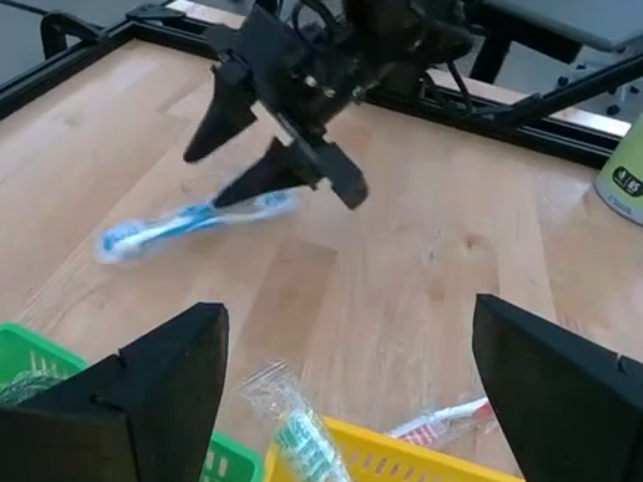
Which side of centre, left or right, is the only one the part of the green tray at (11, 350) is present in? Left
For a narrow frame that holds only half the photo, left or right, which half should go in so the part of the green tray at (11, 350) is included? Left
